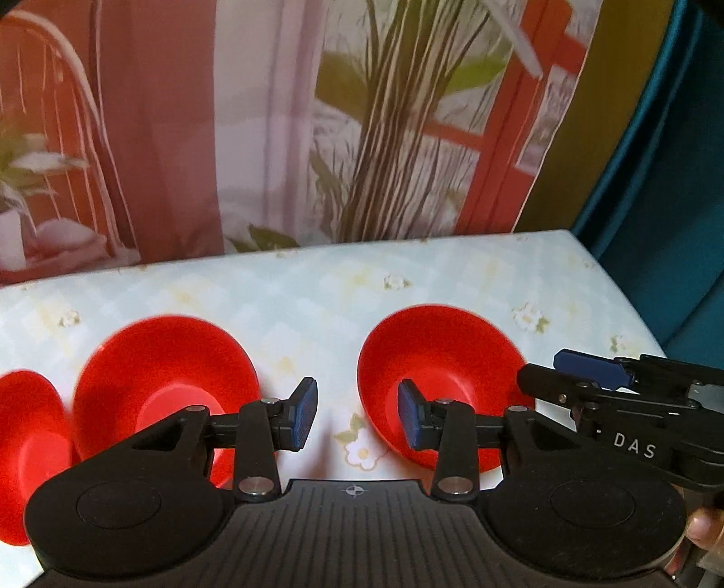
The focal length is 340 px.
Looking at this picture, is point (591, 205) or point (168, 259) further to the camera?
point (591, 205)

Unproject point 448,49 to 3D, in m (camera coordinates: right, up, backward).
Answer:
(0.088, 0.237, -0.244)

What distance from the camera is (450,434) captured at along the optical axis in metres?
0.078

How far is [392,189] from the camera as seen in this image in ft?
1.220

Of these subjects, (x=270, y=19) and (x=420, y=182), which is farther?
(x=420, y=182)

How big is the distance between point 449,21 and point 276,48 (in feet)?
0.518

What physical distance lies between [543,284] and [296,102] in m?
0.331

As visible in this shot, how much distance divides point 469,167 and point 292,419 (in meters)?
0.363

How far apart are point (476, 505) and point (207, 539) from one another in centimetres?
4.9

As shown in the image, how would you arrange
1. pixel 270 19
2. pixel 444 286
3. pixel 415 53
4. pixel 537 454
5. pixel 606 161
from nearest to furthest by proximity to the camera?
pixel 537 454
pixel 270 19
pixel 415 53
pixel 444 286
pixel 606 161

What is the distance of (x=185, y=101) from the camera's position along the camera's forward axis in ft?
0.769

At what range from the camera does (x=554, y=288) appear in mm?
353

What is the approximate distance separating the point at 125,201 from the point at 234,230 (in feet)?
0.442

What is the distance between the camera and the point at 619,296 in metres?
0.366

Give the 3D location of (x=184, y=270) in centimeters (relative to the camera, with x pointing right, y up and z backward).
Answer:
(-16.2, 2.9, -29.2)

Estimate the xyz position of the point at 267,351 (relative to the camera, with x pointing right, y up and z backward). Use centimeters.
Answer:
(-6.7, -3.9, -25.2)

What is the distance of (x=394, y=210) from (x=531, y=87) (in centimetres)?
22.7

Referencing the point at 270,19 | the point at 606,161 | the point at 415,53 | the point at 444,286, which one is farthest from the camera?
the point at 606,161

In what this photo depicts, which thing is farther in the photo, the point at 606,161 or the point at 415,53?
the point at 606,161

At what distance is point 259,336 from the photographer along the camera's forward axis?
0.260 metres

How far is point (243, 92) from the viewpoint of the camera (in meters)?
0.246

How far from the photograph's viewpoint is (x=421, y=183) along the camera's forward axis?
14.49 inches

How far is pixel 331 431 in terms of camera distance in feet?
0.715
